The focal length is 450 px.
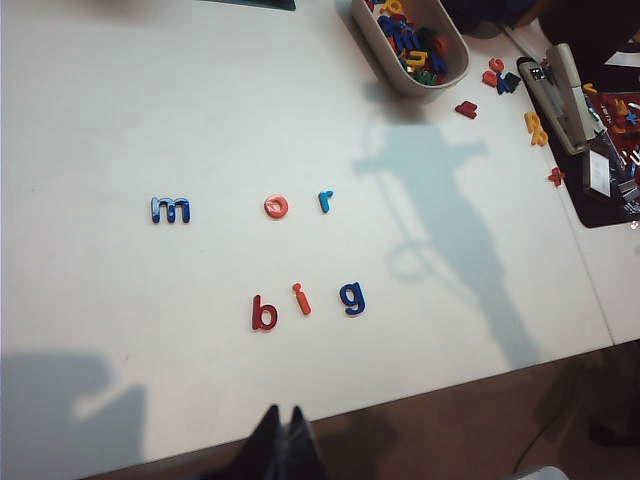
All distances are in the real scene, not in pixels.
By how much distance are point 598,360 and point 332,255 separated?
1508mm

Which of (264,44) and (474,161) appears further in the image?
(474,161)

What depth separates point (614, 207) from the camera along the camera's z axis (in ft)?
2.23

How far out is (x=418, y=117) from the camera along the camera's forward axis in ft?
1.96

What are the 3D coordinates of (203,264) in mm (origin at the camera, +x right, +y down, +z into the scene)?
(-118, 22, 429)

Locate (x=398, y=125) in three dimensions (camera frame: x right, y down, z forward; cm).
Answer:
(8.9, -14.8, 58.1)

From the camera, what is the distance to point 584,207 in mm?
654

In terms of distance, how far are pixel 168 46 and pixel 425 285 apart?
1.267 ft

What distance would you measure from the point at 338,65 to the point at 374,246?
0.24m

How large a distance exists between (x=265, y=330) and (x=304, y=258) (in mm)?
85

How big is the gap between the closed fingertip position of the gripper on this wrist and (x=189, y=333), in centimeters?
33.2

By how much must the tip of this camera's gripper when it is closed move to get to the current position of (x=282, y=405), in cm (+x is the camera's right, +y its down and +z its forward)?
(-3.2, 11.1, 31.7)

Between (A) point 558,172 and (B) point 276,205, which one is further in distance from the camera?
(A) point 558,172

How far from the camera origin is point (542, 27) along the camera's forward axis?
2.566 feet

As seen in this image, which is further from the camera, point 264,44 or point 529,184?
point 529,184

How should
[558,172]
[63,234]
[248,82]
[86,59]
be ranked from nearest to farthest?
1. [63,234]
2. [86,59]
3. [248,82]
4. [558,172]

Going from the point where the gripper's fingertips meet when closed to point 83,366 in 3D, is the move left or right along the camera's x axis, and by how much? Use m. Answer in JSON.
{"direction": "left", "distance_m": 0.187}

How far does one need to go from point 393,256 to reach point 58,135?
1.160ft

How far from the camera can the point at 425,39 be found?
0.61 m

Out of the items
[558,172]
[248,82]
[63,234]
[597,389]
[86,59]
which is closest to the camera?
[63,234]

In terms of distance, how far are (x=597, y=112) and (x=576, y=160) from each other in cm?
12.5

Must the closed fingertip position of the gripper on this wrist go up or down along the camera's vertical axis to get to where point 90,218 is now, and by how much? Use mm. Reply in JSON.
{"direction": "up", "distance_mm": 58}

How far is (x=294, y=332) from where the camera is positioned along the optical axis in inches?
17.27

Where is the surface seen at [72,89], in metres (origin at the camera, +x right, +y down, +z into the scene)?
(-0.247, -0.146, 0.440)

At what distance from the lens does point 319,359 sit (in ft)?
1.44

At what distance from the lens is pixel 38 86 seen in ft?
1.41

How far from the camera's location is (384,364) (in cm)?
46.2
